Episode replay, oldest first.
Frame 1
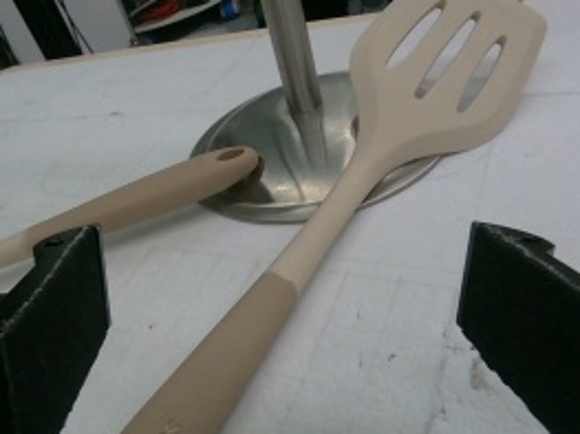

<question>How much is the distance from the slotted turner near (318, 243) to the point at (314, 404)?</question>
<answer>61 mm</answer>
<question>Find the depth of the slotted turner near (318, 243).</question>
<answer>187 mm</answer>
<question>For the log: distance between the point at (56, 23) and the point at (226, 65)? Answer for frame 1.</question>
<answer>1202 mm</answer>
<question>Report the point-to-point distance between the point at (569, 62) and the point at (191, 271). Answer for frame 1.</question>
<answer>225 mm</answer>
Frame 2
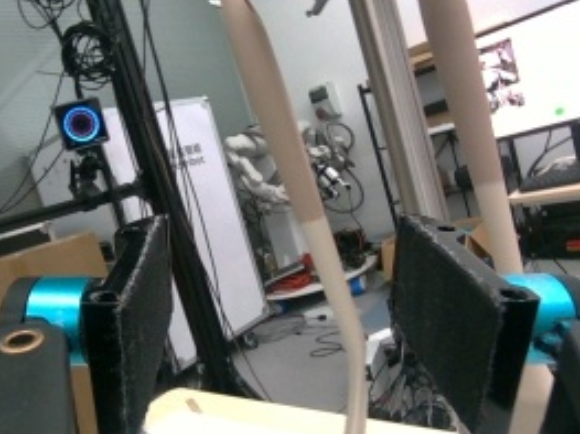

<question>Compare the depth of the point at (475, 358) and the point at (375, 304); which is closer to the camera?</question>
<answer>The point at (475, 358)</answer>
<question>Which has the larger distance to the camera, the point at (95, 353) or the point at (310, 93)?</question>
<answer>The point at (310, 93)</answer>
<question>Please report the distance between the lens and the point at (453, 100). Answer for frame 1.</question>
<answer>232 mm</answer>
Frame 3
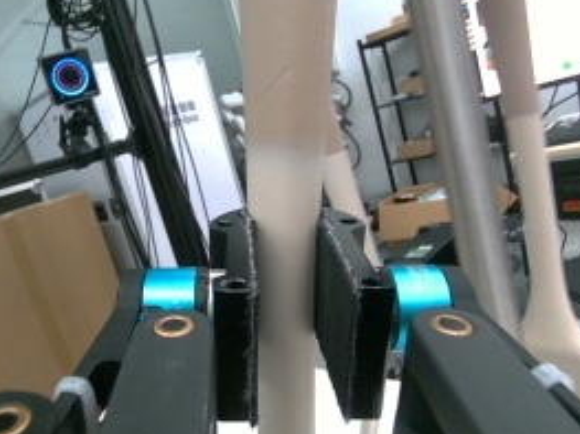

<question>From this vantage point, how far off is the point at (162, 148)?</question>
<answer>1445 mm</answer>
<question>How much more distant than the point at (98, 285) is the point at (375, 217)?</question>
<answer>1078 mm</answer>
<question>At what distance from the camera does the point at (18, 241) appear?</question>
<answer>1771 mm</answer>
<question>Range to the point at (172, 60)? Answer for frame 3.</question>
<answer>2292 mm</answer>
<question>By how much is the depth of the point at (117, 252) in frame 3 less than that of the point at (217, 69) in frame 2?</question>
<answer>1271 mm</answer>
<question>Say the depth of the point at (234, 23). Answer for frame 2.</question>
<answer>211 mm</answer>
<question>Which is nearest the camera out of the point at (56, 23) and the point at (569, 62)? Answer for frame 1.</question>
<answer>The point at (569, 62)</answer>
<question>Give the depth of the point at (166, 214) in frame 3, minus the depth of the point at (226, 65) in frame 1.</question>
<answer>1078 mm</answer>
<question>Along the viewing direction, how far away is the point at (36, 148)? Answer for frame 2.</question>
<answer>2602 mm</answer>
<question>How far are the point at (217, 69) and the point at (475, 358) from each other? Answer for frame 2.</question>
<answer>3559 mm</answer>
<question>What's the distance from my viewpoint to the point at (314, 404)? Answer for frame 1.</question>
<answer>149 mm</answer>
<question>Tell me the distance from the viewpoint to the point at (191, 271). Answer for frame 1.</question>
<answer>209 mm</answer>
